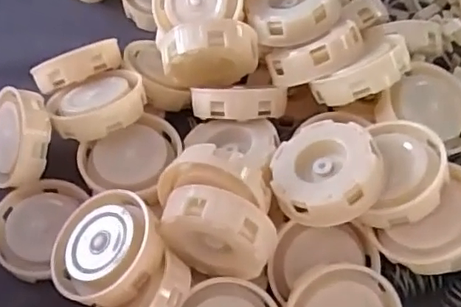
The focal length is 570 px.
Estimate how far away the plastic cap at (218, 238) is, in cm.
33.1
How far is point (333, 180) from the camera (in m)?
0.34
